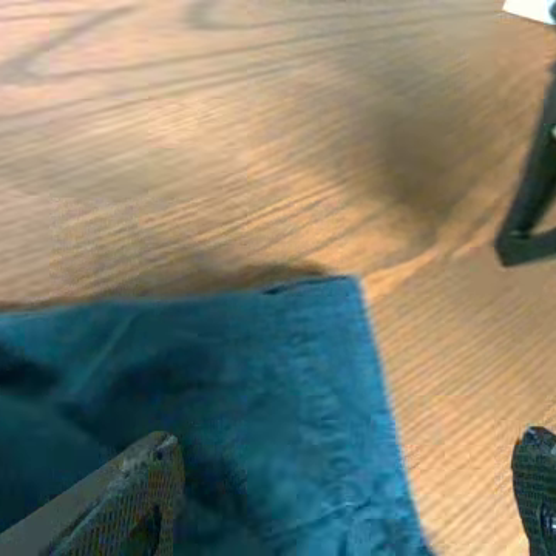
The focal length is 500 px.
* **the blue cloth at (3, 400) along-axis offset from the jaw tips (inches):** 3.6
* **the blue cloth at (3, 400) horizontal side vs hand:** left
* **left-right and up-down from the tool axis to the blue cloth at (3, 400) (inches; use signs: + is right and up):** (-5.6, -2.5)
